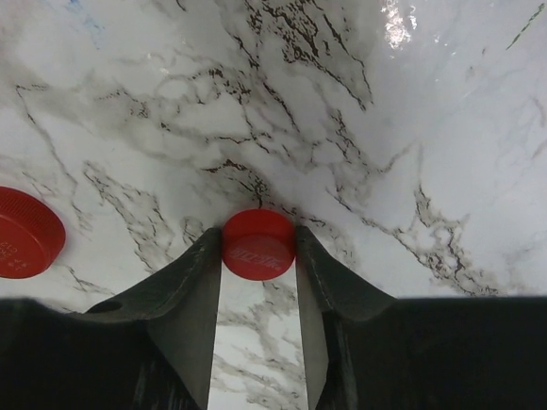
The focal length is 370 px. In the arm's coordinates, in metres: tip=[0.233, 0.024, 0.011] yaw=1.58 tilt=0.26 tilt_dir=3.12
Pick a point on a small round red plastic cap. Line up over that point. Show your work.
Small round red plastic cap: at (16, 235)
Where the gripper would land: (258, 234)
Error right in the image ≈ -0.090 m
Error up in the image ≈ 0.009 m
Image right, in the arm's axes = (cos(yaw), sin(yaw)) = (cos(1.58), sin(1.58)) = (-0.009, 1.000)
Image up, in the arm's axes = (-sin(yaw), cos(yaw)) = (-1.000, -0.009)
Move = error right · image right + error up · image up = -0.090 · (-0.009, 1.000) + 0.009 · (-1.000, -0.009) = (-0.008, -0.090) m
Target = tip + move = (0.233, 0.024) + (-0.008, -0.090) = (0.225, -0.066) m
Distance to move = √((-0.008)² + (-0.090)²) = 0.090 m
Lined up before the move (within 0.02 m)? 0.090 ≥ 0.02, so no
